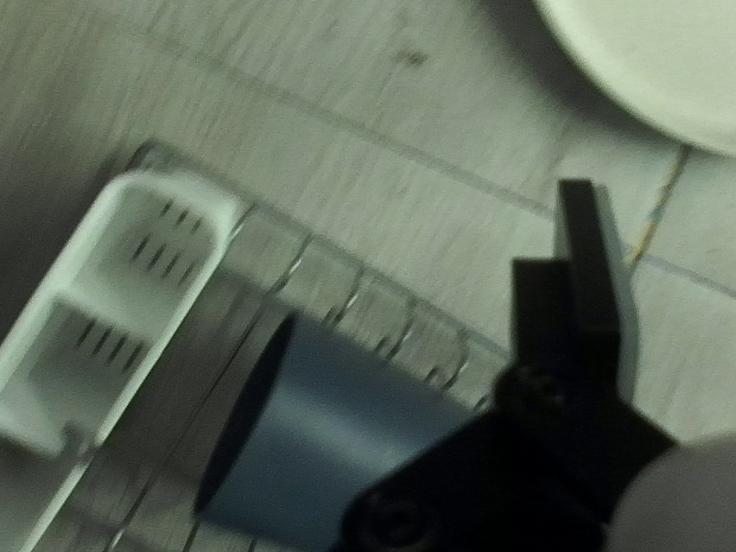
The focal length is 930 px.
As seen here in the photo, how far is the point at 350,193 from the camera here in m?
0.435

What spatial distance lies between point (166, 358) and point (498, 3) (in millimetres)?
224

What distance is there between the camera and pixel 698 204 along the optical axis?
43.7cm

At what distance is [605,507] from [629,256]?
366 millimetres

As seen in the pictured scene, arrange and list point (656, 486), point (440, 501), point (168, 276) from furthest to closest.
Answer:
point (168, 276)
point (440, 501)
point (656, 486)

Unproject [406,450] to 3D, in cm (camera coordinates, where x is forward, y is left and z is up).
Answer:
(36.8, -1.6, -6.8)

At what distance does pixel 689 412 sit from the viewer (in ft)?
1.477

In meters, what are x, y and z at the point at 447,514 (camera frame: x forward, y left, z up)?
(0.098, -0.008, -0.025)

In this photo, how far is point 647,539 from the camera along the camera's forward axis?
7.3 centimetres

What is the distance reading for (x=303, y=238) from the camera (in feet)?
1.435

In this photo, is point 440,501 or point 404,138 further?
point 404,138

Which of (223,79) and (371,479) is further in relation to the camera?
(223,79)

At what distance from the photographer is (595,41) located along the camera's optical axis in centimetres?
42.5

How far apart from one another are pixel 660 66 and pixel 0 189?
1.001 feet

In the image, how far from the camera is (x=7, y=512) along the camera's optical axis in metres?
0.376

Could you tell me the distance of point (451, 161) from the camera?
1.424 ft

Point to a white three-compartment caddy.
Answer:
[69,371]

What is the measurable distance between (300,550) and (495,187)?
18.4 centimetres
